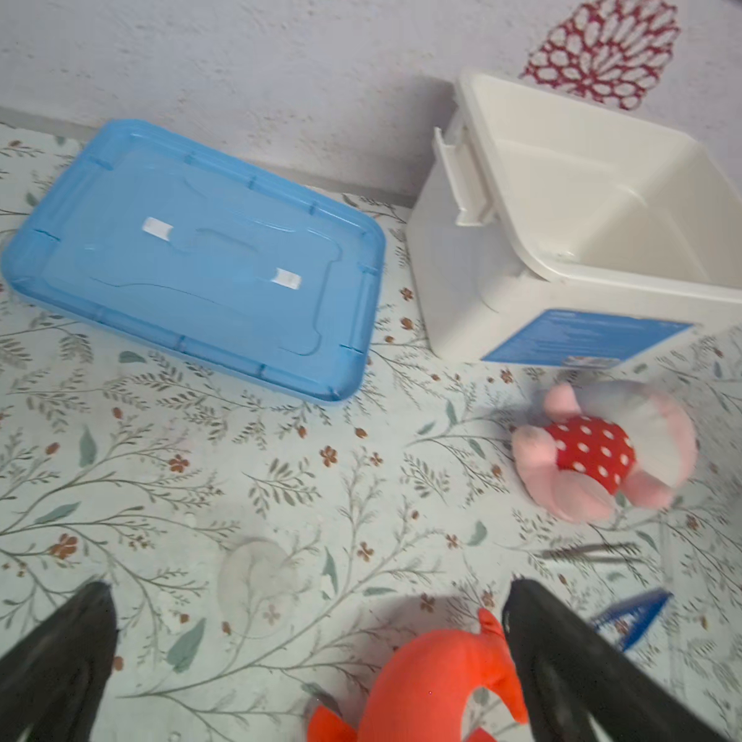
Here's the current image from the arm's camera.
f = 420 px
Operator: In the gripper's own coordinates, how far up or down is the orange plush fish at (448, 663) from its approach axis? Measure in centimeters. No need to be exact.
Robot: down by 20 centimeters
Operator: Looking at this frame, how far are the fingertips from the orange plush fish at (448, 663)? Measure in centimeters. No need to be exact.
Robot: 25 centimeters
